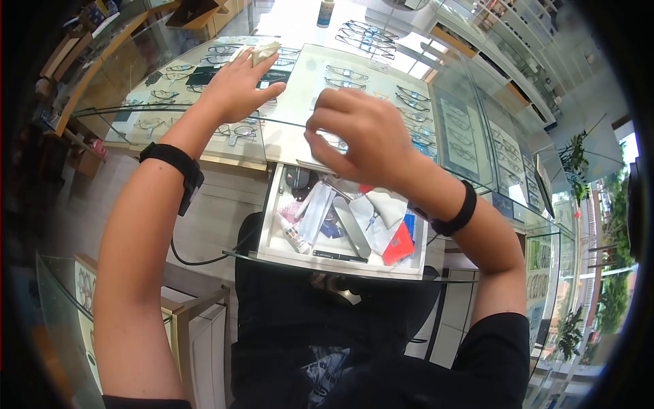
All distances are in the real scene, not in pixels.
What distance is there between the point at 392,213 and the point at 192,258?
42.13 inches

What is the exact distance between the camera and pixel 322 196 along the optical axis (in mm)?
512

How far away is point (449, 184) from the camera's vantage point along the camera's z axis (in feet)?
0.70

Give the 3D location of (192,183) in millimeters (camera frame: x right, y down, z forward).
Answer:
(-157, -32, 211)

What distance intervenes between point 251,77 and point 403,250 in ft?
1.79

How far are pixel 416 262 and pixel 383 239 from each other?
126 mm

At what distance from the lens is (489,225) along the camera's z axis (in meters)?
0.21

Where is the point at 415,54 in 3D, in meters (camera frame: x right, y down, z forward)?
(1.093, -1.891, 1.849)

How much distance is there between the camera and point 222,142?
0.47 m

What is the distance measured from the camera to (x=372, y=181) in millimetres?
209

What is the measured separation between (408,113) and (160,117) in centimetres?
77.1

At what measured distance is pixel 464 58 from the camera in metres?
0.45

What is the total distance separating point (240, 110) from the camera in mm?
251

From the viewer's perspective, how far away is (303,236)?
499mm

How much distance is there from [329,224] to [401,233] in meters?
0.20

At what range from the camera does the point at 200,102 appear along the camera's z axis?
0.21 meters

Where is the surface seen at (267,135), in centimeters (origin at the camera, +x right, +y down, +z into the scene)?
(-15.0, -19.3, 50.1)
